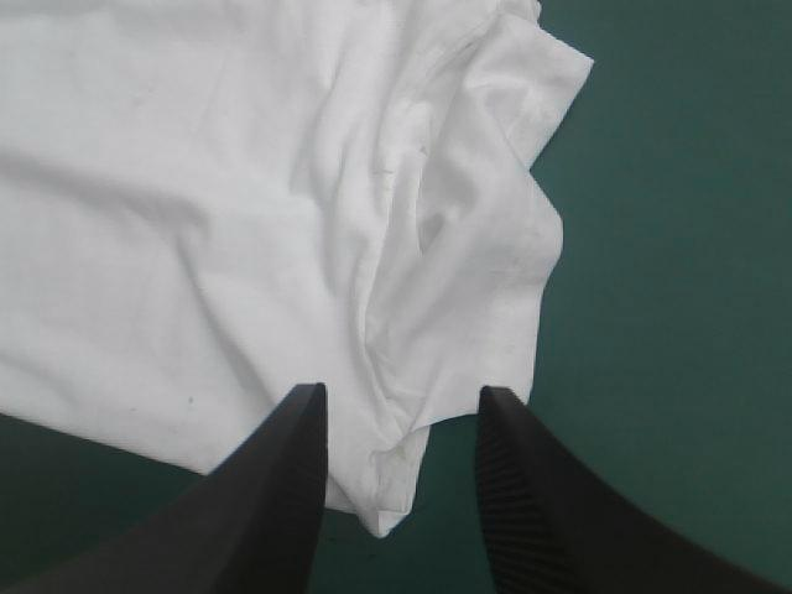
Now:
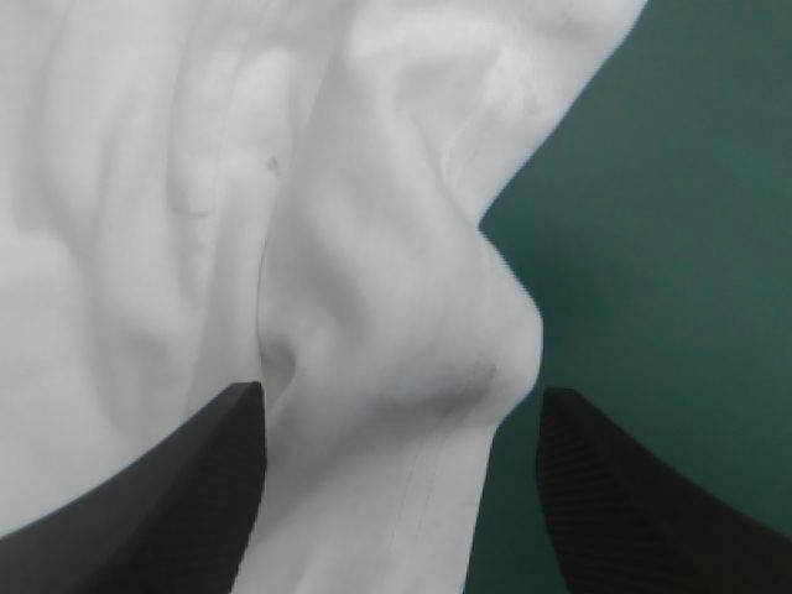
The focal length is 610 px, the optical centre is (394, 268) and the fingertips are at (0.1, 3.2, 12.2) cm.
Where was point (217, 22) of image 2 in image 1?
[400, 88]
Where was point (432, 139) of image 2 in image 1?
[502, 124]
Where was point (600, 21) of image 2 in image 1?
[571, 76]
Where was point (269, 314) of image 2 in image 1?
[424, 212]
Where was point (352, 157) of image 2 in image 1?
[466, 131]
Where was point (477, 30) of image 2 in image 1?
[517, 81]
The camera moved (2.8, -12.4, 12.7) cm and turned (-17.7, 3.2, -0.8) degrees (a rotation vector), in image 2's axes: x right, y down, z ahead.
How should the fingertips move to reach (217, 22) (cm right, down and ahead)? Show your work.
Match in image 1: (400, 88)
Lens distortion: small
Without the rotation = (400, 88) rotated by (17.7, -3.2, 0.8) degrees = (368, -146)
Parallax in y = -146 - 22 = -168 px
Pixels from centre = -146 - 268 = -414 px
Depth = (focal length · move down - pixels from centre · move ahead) / parallax = (610 · (-12.4) - (-414) · 12.7) / (-168) = (-7564 - (-5257.8)) / (-168) = -2306.2 / (-168) = 13.7 cm
Right of the camera = (x - centre x) · depth / focal length = (217 - 394) · 13.7 / 610 = -4.0 cm
Down from the camera = (y - centre y) · depth / focal length = (22 - 268) · 13.7 / 610 = -5.5 cm
From the fingertips = (right, down, depth) - fingertips = (-4.0, -5.5, 13.7) - (0.1, 3.2, 12.2) = (-4.1, -8.7, 1.5) cm
Between the fingers? no
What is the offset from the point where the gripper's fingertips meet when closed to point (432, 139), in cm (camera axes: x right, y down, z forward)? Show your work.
Match in image 1: (502, 124)
Lens distortion: small
Without the rotation = (502, 124) rotated by (17.7, -3.2, 0.8) degrees = (483, -94)
Parallax in y = -94 - 139 = -233 px
Pixels from centre = -94 - 268 = -362 px
Depth = (focal length · move down - pixels from centre · move ahead) / parallax = (610 · (-12.4) - (-362) · 12.7) / (-233) = (-7564 - (-4597.4)) / (-233) = -2966.6 / (-233) = 12.7 cm
Right of the camera = (x - centre x) · depth / focal length = (432 - 394) · 12.7 / 610 = 0.8 cm
Down from the camera = (y - centre y) · depth / focal length = (139 - 268) · 12.7 / 610 = -2.7 cm
From the fingertips = (right, down, depth) - fingertips = (0.8, -2.7, 12.7) - (0.1, 3.2, 12.2) = (0.7, -5.9, 0.5) cm
Between the fingers? no
